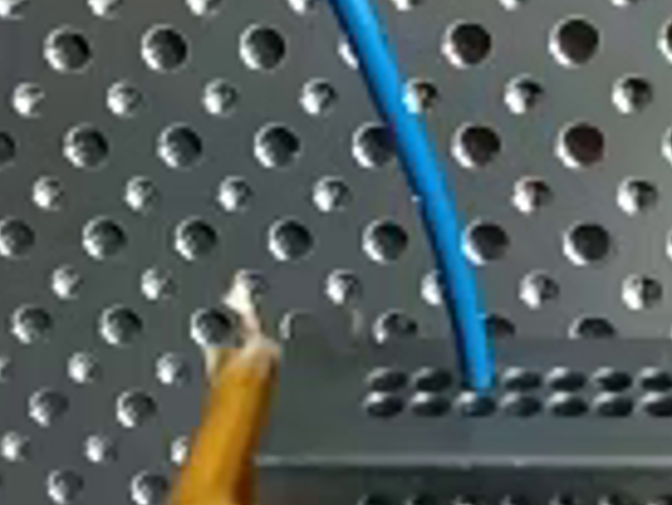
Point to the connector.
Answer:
(522, 414)

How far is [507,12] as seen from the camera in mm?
266

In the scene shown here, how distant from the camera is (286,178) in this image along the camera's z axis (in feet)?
0.961

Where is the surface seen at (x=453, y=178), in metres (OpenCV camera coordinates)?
(0.023, -0.014, 0.282)

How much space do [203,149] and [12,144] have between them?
0.043 m

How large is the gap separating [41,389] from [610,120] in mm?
141

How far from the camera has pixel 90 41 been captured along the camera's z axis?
0.293 metres

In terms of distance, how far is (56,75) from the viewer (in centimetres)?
29.8

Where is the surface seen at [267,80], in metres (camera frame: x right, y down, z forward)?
(-0.013, -0.033, 0.285)

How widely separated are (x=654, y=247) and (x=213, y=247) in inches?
3.57

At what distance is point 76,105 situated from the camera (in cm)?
30.0

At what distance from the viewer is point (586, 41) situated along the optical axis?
0.268 metres

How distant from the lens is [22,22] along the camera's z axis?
0.296 metres

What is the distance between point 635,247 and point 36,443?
14.3cm

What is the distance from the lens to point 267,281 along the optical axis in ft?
0.998
